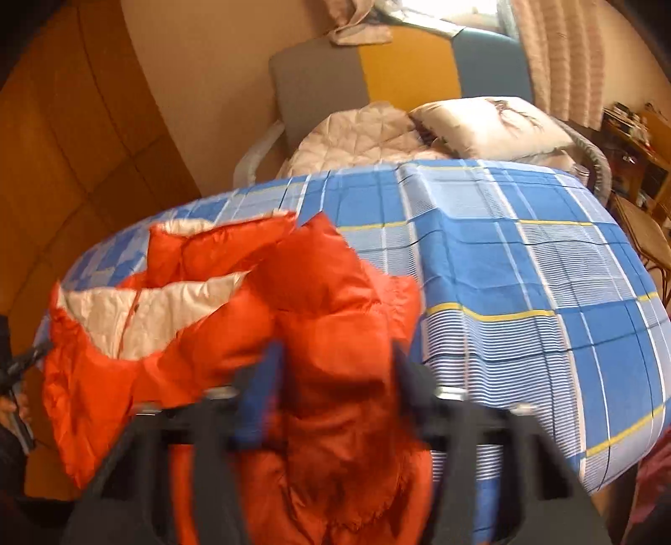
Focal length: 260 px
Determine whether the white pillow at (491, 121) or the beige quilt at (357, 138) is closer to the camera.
The white pillow.
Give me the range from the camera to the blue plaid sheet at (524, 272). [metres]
0.247 m.
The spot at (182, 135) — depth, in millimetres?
1267 mm.
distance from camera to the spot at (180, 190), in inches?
56.1 in.
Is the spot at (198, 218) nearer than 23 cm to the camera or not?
No.
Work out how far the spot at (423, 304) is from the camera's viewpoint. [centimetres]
25.1 cm.
